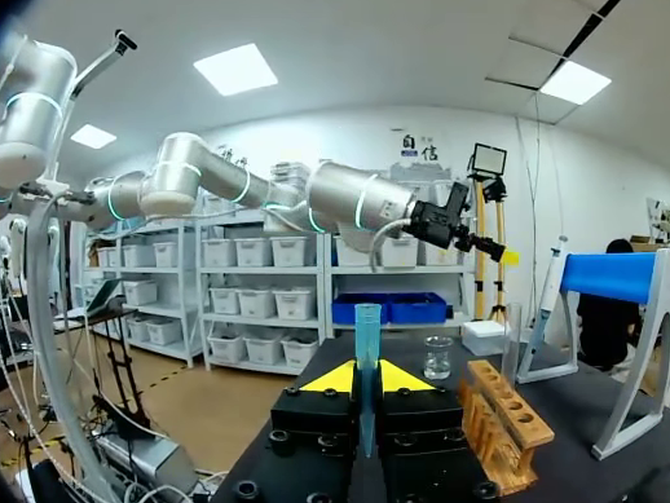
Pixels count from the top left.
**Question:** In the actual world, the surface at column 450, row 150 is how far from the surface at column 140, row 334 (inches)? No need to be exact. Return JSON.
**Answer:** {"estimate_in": 155}

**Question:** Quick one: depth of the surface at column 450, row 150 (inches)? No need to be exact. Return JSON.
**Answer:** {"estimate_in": 96}

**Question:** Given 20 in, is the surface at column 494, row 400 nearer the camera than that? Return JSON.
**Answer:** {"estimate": true}

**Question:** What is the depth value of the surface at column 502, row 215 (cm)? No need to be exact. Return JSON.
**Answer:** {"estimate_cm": 195}

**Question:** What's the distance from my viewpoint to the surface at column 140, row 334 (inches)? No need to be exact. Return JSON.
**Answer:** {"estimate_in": 97}

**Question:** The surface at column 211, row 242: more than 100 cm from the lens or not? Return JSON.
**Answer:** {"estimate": true}

